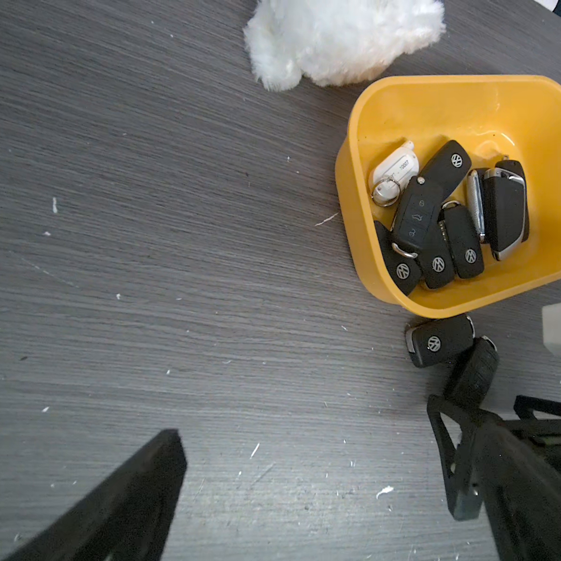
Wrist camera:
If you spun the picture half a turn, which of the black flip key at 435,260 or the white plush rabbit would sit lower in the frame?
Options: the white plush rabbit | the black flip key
the white plush rabbit
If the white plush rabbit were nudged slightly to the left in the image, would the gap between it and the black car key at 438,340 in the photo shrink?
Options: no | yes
no
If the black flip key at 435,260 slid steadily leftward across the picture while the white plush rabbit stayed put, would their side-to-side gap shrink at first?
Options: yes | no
yes
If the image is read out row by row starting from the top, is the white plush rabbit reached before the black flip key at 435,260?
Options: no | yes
yes
